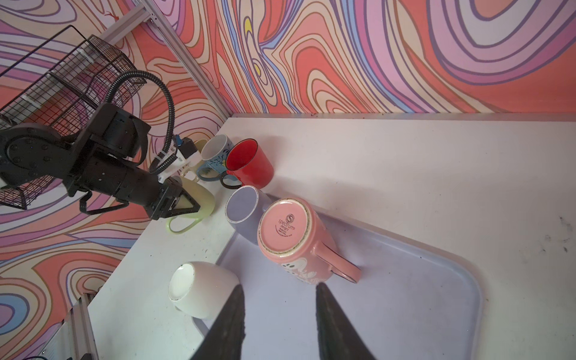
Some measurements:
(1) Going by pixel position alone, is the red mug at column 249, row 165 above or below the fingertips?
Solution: Above.
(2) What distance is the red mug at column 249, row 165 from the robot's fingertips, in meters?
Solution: 0.352 m.
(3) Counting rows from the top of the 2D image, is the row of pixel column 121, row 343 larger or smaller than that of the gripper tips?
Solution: Larger.
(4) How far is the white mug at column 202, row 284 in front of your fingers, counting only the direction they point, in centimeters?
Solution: 14.8 cm.
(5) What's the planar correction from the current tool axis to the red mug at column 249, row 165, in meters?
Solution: 0.054 m left, 0.082 m down.
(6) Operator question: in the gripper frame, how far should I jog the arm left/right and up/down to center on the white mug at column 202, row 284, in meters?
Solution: 0.110 m left, 0.185 m down.
